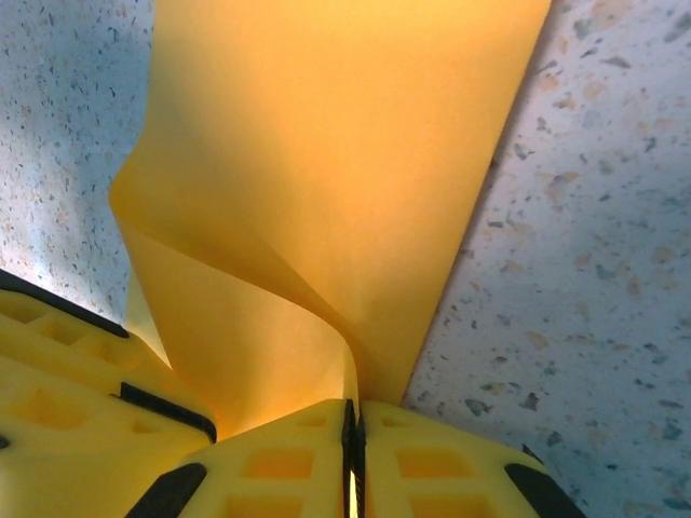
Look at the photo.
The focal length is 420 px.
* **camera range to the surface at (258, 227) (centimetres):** 9.8
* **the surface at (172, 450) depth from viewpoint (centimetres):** 7.6
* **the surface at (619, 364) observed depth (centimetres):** 6.5
